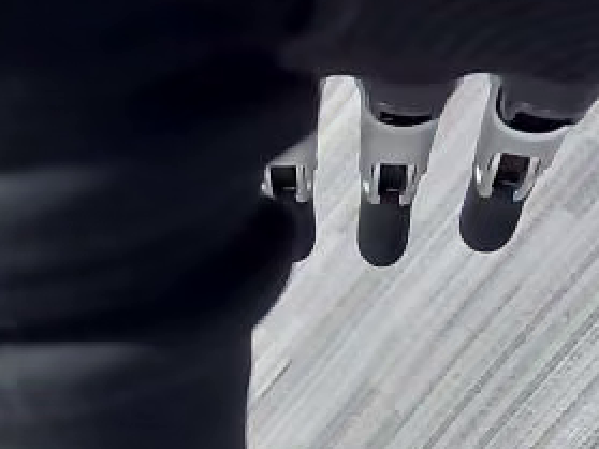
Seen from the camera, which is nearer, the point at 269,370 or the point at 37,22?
the point at 37,22

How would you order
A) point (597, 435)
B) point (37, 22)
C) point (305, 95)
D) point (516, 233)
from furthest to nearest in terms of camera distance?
point (516, 233), point (597, 435), point (305, 95), point (37, 22)

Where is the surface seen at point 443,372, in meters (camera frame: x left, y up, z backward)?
(-0.174, -0.179, -0.772)

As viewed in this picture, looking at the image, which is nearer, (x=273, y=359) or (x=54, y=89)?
(x=54, y=89)

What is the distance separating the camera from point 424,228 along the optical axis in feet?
2.951

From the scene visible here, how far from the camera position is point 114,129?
0.057m

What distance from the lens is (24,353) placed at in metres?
0.063

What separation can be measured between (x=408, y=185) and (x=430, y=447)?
0.625m

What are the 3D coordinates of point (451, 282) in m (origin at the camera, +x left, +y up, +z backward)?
(-0.193, -0.075, -0.829)

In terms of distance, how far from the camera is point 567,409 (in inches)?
26.23

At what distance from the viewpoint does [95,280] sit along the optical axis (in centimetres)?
6.2

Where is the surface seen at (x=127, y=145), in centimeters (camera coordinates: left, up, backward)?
(1.5, 0.7, -5.8)

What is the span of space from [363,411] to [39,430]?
2.563ft

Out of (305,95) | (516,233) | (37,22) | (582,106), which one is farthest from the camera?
(516,233)

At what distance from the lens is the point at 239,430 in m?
0.081

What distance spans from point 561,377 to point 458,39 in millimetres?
684

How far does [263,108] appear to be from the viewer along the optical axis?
0.066m

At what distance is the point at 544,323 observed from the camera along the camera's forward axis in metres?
0.730

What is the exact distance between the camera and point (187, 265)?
0.217 feet

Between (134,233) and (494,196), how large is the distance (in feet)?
0.403

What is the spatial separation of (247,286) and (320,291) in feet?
2.911

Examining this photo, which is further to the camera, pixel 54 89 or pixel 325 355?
pixel 325 355

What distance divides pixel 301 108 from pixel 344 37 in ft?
0.041
